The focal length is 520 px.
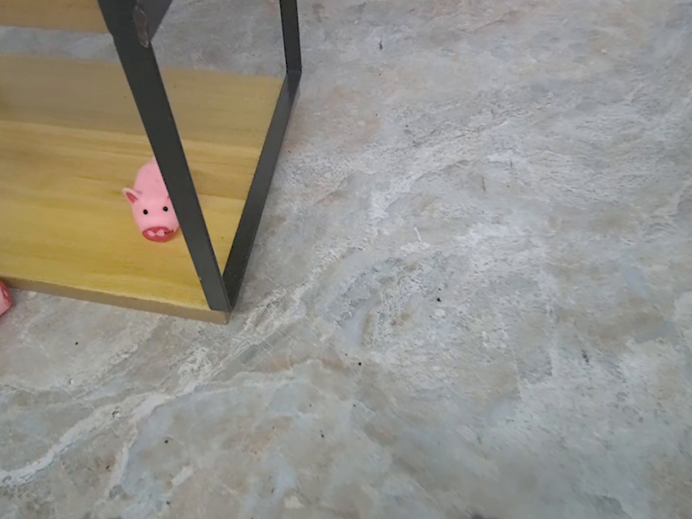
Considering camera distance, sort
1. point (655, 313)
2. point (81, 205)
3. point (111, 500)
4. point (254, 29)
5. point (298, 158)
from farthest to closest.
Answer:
point (254, 29) → point (298, 158) → point (81, 205) → point (655, 313) → point (111, 500)

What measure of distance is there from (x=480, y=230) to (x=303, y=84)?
0.592ft

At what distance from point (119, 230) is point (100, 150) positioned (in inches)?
2.88

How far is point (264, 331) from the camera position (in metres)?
0.29

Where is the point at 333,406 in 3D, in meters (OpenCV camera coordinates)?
(-0.008, 0.069, 0.264)

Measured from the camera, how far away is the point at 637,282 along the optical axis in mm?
311

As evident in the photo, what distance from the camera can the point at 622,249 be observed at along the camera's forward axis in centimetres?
32.4

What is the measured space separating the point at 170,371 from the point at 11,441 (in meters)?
0.08

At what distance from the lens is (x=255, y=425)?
0.26 m

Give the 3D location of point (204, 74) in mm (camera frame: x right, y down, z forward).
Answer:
(-113, -136, 397)

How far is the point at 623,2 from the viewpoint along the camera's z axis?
47.7 cm

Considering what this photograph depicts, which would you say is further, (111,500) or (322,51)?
(322,51)

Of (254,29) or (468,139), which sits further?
(254,29)

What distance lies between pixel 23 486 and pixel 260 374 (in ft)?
0.40

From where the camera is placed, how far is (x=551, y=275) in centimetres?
31.3

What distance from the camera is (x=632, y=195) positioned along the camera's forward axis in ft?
1.14

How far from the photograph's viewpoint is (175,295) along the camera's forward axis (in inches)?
11.22

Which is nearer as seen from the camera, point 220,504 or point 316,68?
point 220,504

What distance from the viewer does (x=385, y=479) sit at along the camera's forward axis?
0.25m

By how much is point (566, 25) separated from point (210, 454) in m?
0.43

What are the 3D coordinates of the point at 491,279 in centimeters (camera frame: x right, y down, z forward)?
(8.2, 1.1, 31.0)

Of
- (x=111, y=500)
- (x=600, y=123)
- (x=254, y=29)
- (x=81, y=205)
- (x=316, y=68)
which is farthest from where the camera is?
(x=254, y=29)

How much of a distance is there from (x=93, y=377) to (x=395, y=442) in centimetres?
16.0
